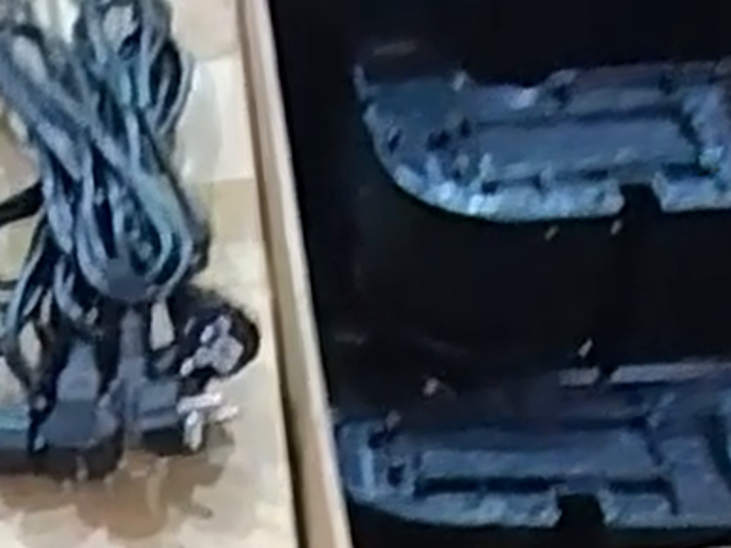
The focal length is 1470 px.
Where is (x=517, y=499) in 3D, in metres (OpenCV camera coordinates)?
(0.074, 0.112, 0.734)

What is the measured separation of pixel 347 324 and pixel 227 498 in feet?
0.700

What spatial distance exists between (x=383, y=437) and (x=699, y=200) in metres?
0.206

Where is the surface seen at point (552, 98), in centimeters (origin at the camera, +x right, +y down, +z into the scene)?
(10.4, -9.8, 86.8)

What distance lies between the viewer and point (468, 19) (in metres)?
0.915

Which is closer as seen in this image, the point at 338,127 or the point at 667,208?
the point at 667,208

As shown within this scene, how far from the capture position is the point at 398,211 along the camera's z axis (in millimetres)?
898

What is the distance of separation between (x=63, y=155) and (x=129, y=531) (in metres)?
0.217

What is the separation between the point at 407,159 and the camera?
0.822 meters

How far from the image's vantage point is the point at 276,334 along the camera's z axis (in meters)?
0.752

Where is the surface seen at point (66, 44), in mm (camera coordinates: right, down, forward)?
(-172, -133, 844)

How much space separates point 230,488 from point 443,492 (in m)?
0.122

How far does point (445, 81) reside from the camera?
2.907 feet

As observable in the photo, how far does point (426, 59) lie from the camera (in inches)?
36.42

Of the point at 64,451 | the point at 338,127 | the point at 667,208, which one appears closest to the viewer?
the point at 64,451

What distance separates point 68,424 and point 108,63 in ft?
0.850

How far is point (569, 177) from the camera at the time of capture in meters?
0.819

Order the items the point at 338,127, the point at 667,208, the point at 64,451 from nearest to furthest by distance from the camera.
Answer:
the point at 64,451 < the point at 667,208 < the point at 338,127

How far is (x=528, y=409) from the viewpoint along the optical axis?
0.802 metres

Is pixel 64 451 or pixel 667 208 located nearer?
pixel 64 451

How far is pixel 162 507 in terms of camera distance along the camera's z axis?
67.1cm

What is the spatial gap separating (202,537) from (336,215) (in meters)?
0.288
